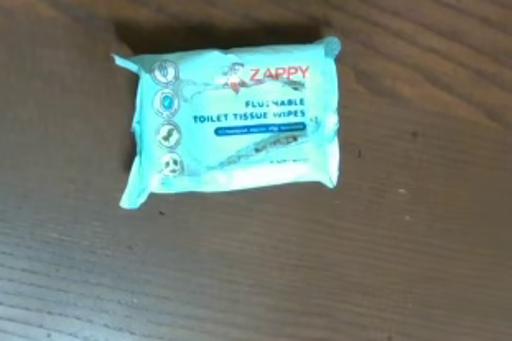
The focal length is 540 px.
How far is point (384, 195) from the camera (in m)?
0.335
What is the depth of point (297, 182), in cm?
29.4
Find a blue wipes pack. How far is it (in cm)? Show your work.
Pixel: (236, 126)
Opposite edges: (134, 131), (337, 114)
Size in pixels = √((337 − 134)² + (131 − 114)²) = 204 px
Physical size ≈ 10.9 cm
Depth = focal length × physical size ÷ size in pixels = 540 × 10.9 ÷ 204 = 28.9 cm
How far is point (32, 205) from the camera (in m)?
0.291
